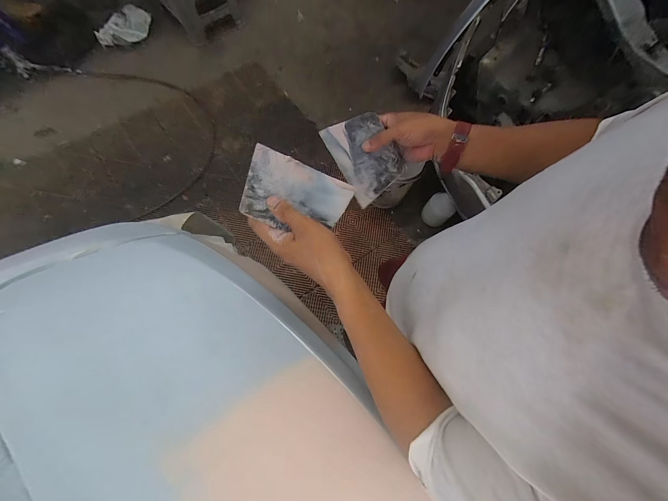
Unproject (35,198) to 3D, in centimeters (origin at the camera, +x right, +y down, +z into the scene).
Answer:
(-167.0, -29.1, 156.9)

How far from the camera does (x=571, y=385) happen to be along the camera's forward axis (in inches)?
6.40

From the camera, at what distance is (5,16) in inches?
65.18

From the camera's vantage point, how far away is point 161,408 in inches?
16.27

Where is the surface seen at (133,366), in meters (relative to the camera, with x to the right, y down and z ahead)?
(-0.306, 0.178, 0.428)

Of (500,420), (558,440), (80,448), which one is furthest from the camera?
(80,448)

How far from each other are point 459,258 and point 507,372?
0.507 ft

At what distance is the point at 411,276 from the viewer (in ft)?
1.443

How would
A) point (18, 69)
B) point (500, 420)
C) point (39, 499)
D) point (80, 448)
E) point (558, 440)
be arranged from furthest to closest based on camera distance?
point (18, 69), point (80, 448), point (39, 499), point (500, 420), point (558, 440)

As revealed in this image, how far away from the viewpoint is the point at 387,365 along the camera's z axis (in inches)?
12.66

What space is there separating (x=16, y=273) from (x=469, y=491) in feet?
2.075

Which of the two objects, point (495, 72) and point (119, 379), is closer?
point (119, 379)

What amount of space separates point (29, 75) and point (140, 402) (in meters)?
2.400

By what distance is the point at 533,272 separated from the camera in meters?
0.214

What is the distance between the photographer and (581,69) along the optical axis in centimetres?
82.7

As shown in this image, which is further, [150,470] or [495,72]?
[495,72]

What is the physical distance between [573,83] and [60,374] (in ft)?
4.503

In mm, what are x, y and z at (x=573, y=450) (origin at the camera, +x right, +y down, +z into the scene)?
(131, 110, 154)

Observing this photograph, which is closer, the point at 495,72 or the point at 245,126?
the point at 495,72

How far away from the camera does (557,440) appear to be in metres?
0.162

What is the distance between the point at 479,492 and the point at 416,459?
0.316 ft

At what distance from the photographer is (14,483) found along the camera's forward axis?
321 mm

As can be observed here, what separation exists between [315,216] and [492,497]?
1.040ft
